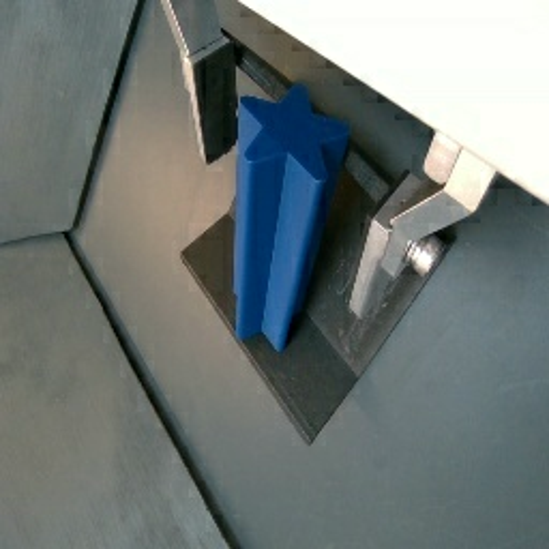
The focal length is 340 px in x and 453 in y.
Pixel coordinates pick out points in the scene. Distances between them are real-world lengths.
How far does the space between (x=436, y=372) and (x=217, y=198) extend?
0.543ft

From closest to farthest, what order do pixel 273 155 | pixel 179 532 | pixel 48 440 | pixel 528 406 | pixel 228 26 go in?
pixel 273 155, pixel 528 406, pixel 228 26, pixel 179 532, pixel 48 440

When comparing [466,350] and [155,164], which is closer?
[466,350]

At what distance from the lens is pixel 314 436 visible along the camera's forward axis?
0.178 m

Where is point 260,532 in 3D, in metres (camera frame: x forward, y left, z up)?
(0.246, 0.006, -0.144)

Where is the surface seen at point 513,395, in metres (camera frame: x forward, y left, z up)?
(0.159, -0.118, -0.044)

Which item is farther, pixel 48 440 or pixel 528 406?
pixel 48 440

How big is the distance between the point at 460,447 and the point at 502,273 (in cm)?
7.1

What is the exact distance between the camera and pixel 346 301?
19.0cm

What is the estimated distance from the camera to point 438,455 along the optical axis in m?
0.178

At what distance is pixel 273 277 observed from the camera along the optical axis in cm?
16.0

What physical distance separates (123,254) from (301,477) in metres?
0.214

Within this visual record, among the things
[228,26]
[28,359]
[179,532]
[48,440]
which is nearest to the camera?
[228,26]

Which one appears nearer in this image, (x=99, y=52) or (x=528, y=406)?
(x=528, y=406)

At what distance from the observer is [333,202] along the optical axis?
0.633 ft

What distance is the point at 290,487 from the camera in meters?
0.230

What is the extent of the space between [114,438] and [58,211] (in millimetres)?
182

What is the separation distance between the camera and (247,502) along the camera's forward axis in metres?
0.251

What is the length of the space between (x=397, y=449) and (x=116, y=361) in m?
0.241

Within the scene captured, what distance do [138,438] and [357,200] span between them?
22.7 cm

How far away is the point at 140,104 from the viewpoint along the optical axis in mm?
284

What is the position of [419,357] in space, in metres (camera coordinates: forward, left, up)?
(0.180, -0.082, -0.034)

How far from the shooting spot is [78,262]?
345 millimetres
